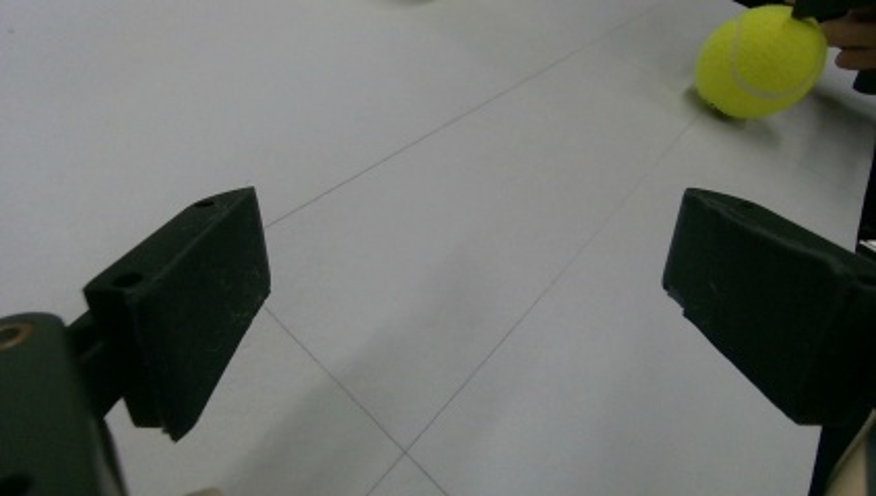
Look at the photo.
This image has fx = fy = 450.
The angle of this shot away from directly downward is 40°.
